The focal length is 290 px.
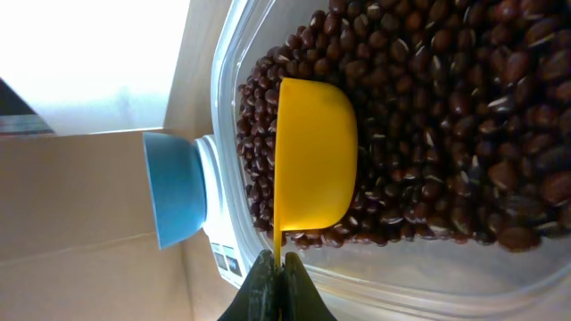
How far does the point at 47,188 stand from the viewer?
1.003m

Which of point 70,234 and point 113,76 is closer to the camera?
point 113,76

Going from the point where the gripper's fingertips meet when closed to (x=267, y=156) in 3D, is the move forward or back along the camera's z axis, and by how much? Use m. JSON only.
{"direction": "forward", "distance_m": 0.045}

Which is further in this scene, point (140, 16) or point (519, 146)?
point (140, 16)

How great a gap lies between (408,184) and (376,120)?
24 millimetres

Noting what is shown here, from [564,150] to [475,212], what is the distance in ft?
0.078

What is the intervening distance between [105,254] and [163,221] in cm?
88.5

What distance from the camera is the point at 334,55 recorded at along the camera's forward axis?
11.1cm

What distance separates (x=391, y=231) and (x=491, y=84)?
54 mm

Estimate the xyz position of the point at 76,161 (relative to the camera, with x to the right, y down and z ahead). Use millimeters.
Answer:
(-755, 8, 1049)

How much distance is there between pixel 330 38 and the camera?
11.2cm

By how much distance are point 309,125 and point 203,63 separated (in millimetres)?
430

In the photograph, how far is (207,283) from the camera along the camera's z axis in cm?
69.9

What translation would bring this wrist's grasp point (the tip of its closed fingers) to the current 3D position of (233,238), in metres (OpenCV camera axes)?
(-0.061, 0.062, 0.262)

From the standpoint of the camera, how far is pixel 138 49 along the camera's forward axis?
0.633m

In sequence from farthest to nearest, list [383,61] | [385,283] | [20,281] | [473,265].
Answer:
[20,281] > [385,283] > [473,265] > [383,61]

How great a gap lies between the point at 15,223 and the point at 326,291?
3.877 ft

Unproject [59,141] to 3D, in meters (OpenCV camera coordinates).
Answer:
(-0.813, -0.067, 1.043)

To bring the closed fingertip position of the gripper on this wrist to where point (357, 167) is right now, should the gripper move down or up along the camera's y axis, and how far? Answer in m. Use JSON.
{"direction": "up", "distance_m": 0.032}

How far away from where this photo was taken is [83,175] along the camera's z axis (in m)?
1.050

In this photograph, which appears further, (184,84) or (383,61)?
(184,84)

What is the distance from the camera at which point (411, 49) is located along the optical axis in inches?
3.52

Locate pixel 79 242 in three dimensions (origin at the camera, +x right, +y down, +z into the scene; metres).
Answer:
(-0.715, 0.290, 1.011)

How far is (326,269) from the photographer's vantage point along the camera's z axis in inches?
8.67

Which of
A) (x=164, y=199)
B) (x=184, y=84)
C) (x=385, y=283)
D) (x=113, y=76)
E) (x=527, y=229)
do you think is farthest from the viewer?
(x=113, y=76)

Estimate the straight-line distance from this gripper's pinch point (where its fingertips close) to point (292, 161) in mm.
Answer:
35

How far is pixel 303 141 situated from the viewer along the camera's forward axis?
3.96 inches
